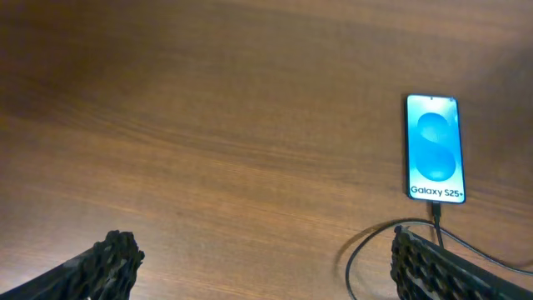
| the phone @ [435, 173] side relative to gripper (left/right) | right |
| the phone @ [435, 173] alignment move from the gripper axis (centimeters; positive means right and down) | 23.4, 12.0 |
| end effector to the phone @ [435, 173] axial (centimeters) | 24.9 |
